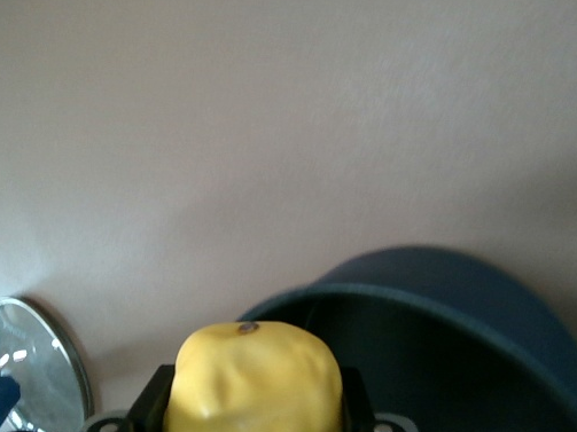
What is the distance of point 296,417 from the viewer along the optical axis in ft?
0.409

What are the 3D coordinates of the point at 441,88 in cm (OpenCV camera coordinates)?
(7.3, -6.1, 21.4)

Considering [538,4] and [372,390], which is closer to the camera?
[538,4]

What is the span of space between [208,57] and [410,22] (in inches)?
5.00

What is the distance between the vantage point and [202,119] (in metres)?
0.291

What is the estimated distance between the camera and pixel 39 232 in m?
0.410

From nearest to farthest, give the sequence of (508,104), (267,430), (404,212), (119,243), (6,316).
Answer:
(267,430), (508,104), (404,212), (119,243), (6,316)

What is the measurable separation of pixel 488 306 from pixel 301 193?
0.403 feet

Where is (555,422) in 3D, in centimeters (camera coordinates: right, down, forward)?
(12.5, 9.7, 20.2)

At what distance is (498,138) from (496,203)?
1.20 inches

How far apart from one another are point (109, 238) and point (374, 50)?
25.2 cm

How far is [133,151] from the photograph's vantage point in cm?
32.8

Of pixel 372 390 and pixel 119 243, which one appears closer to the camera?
pixel 372 390

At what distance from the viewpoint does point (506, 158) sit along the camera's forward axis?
205 millimetres

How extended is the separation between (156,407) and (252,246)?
0.163m

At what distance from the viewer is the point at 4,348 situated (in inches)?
17.91

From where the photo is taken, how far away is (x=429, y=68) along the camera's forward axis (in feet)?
0.707

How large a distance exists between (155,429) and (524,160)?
7.31 inches

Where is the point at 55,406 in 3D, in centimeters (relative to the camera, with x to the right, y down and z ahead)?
(-22.6, 18.5, 42.5)

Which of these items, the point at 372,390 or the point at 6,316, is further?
the point at 6,316

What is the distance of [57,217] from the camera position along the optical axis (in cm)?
39.1

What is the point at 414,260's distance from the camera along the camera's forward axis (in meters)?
0.218

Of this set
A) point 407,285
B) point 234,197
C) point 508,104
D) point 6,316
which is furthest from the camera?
point 6,316
